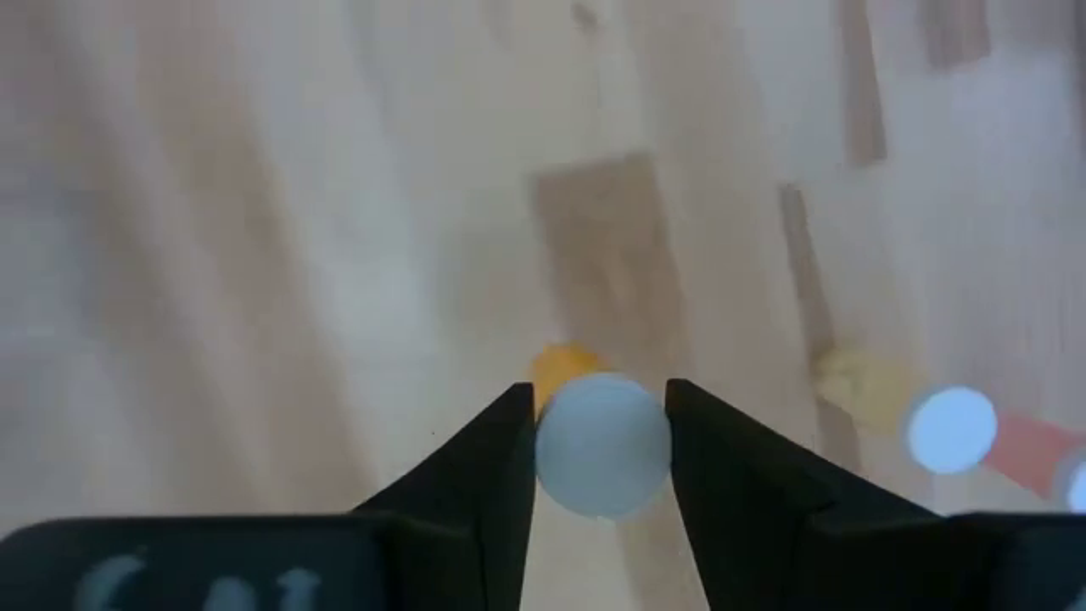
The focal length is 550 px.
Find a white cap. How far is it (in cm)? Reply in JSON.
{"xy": [604, 426], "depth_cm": 10.2}
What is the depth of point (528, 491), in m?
0.089
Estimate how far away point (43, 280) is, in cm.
19.8
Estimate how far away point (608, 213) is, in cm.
20.5
